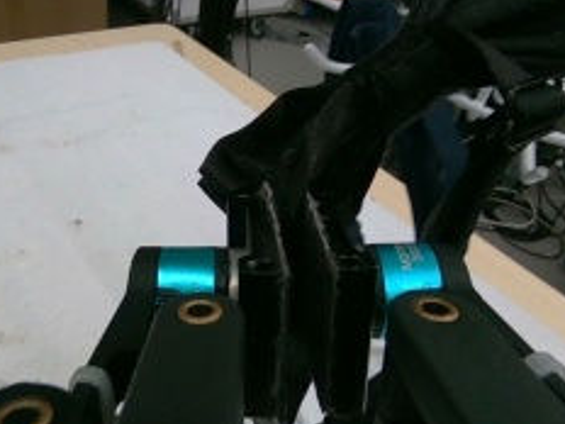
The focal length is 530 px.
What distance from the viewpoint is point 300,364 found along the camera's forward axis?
0.319 feet

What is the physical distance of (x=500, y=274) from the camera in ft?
1.540

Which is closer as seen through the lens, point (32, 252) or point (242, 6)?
point (32, 252)

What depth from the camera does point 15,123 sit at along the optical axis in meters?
0.491

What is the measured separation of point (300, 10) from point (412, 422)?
3.098 metres

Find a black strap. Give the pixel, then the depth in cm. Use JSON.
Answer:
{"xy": [444, 49], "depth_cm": 8.9}

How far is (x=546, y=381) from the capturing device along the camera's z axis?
0.225ft

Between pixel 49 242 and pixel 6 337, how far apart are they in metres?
0.088

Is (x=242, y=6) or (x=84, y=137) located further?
(x=242, y=6)

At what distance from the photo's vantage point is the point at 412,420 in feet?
0.233

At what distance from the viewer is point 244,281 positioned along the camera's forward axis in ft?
0.271

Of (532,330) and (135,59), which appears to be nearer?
(532,330)

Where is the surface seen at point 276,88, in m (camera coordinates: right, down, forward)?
(-0.030, -0.511, 2.205)

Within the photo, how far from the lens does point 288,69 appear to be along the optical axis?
2383mm

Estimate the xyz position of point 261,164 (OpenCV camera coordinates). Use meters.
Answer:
(-0.004, -0.010, 0.106)

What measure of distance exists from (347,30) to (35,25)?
6.685 ft

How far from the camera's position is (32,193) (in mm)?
417

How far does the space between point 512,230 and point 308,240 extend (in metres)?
1.761
